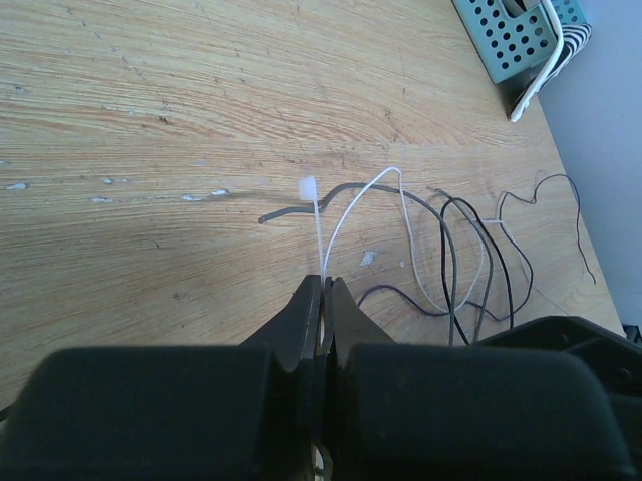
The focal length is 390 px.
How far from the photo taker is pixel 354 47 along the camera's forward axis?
0.308m

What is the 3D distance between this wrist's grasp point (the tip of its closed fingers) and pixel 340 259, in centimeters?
8.8

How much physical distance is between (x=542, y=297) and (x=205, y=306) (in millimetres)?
384

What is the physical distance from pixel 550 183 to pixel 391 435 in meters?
0.610

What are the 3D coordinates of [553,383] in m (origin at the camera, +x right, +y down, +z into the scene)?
(0.019, 0.012, 0.032)

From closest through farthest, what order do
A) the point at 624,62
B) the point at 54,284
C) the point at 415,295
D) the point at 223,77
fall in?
the point at 54,284 → the point at 223,77 → the point at 415,295 → the point at 624,62

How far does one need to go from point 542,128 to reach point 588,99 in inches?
4.77

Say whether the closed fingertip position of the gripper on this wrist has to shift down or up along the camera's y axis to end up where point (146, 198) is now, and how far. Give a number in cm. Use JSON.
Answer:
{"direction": "up", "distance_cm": 3.6}

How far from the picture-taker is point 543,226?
0.481 meters

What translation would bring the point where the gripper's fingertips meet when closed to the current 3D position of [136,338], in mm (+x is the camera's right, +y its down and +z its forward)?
(-65, 20, 1)

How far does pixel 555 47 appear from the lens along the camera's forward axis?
1.440 feet

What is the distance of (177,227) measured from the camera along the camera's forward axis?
0.174m

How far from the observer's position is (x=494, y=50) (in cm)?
47.8

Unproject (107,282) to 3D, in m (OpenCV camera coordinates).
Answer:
(-0.082, 0.016, 0.149)

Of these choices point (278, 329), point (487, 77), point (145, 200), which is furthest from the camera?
point (487, 77)

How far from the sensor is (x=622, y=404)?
0.132 meters

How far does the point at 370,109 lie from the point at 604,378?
225mm

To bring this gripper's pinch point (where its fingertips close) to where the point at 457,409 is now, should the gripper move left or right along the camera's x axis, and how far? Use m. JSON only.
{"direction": "right", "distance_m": 0.017}

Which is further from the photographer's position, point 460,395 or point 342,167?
point 342,167

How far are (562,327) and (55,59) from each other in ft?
0.819

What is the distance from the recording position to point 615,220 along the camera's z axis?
63.3 centimetres

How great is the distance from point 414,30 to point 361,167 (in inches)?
8.23

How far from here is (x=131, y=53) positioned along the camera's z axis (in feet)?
0.593

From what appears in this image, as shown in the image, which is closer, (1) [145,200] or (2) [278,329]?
(2) [278,329]

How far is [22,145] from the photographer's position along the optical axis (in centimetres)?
14.2

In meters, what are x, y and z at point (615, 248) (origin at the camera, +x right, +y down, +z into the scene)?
(0.484, 0.011, 0.639)
